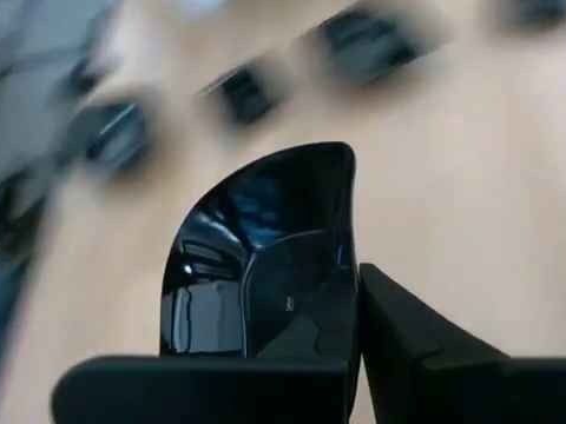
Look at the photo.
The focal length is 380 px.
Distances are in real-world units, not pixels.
1. Please give distance of pixel column 281, row 130 from pixel column 242, row 75.
roughly 7.7 centimeters
2. Out of pixel column 508, row 67 and pixel column 127, row 44, which one is the farther away?
pixel column 127, row 44
3. Depth to pixel column 281, row 130, please.
roughly 31.3 centimeters
4. Given pixel column 242, row 75 and pixel column 491, row 146, return the one closer to the camera.
pixel column 491, row 146
5. If I drew a straight line from pixel column 212, row 385 to pixel column 127, row 44, how long would it be?
roughly 47.8 centimeters
